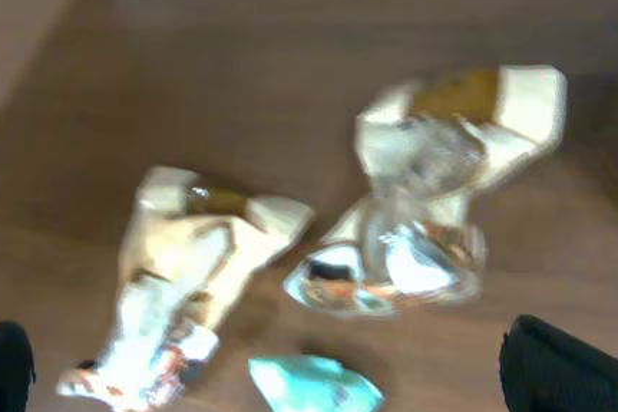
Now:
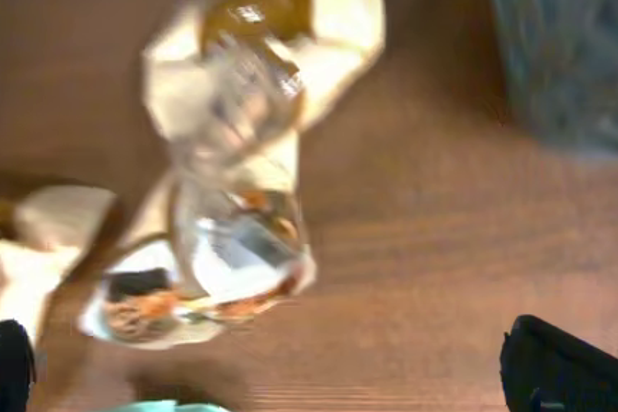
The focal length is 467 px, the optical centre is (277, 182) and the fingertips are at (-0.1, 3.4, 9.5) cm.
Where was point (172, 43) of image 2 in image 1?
[382, 113]
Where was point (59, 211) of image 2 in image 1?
[278, 210]
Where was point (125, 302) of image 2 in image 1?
[318, 282]
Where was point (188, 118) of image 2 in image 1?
[390, 164]
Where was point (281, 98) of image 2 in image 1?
[463, 164]
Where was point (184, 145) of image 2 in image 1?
[384, 182]
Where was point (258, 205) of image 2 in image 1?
[435, 234]
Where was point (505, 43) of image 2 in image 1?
out of view
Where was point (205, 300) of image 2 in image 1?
[386, 289]
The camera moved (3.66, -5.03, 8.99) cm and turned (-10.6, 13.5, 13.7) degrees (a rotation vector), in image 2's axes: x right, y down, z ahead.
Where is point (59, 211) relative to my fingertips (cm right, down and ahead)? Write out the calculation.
Same point in image 1: (278, 210)
Lens distortion: small
Without the rotation = (278, 210) rotated by (10.6, -13.5, -13.7) degrees = (163, 136)
Shift in x = 163 − 59 = 104 px
Pixels from centre = 163 − 277 = -114 px
Depth = (focal length × move right − pixels from centre × move ahead) ÷ shift = (467 × 3.66 − (-114) × 8.99) ÷ 104 = (1709.22 − (-1024.86)) ÷ 104 = 2734.08 ÷ 104 = 26.3 cm
Right of the camera = (x − centre x) × depth ÷ focal length = (59 − 277) × 26.3 ÷ 467 = -12.3 cm
Down from the camera = (y − centre y) × depth ÷ focal length = (211 − 182) × 26.3 ÷ 467 = 1.6 cm
Offset = (right, down, depth) − fingertips = (-12.3, 1.6, 26.3) − (-0.1, 3.4, 9.5) = (-12.2, -1.8, 16.8) cm
Between the fingers? no
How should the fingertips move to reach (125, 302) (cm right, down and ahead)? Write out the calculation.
Same point in image 1: (318, 282)
Lens distortion: small
Without the rotation = (318, 282) rotated by (10.6, -13.5, -13.7) degrees = (220, 195)
Shift in y = 195 − 302 = -107 px
Pixels from centre = 195 − 182 = 13 px
Depth = (focal length × move down − pixels from centre × move ahead) ÷ shift = (467 × (-5.03) − 13 × 8.99) ÷ (-107) = (-2349.01 − 116.87) ÷ (-107) = -2465.88 ÷ (-107) = 23.0 cm
Right of the camera = (x − centre x) × depth ÷ focal length = (125 − 277) × 23.0 ÷ 467 = -7.5 cm
Down from the camera = (y − centre y) × depth ÷ focal length = (302 − 182) × 23.0 ÷ 467 = 5.9 cm
Offset = (right, down, depth) − fingertips = (-7.5, 5.9, 23.0) − (-0.1, 3.4, 9.5) = (-7.4, 2.5, 13.5) cm
Between the fingers? no
